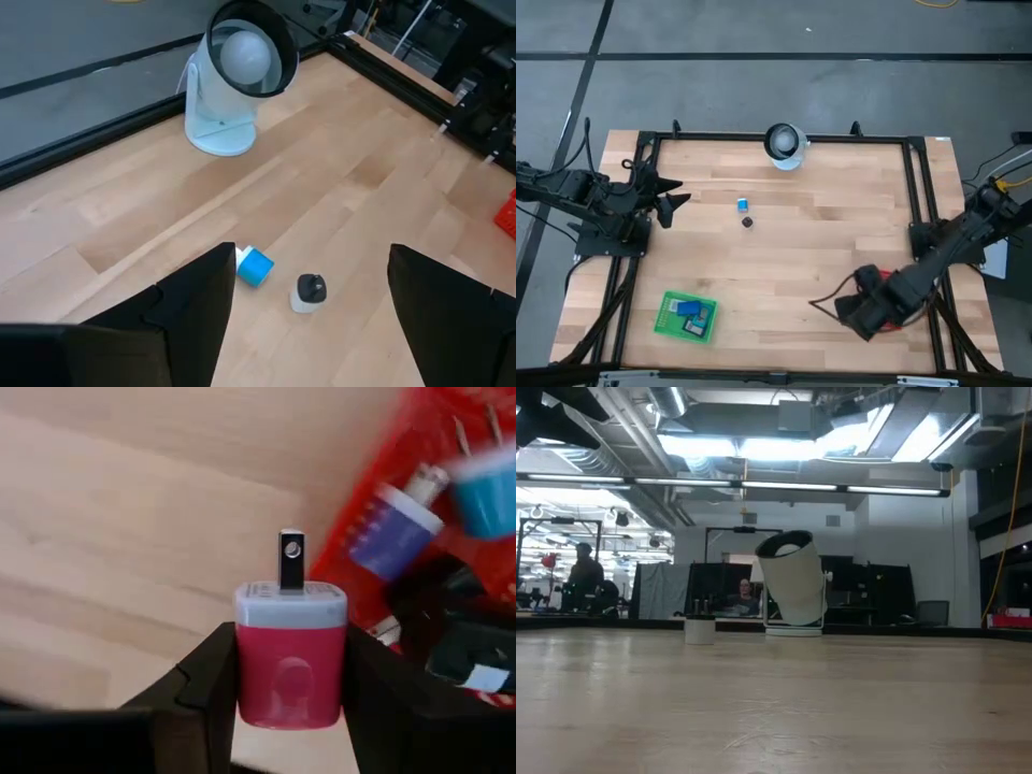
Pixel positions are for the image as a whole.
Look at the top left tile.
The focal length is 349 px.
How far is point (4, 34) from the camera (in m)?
1.840
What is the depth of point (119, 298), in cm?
33.2
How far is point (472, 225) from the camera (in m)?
0.561
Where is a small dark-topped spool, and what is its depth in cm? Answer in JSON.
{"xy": [309, 290], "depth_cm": 35.3}
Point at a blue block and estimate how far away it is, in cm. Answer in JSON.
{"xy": [255, 267], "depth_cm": 36.2}
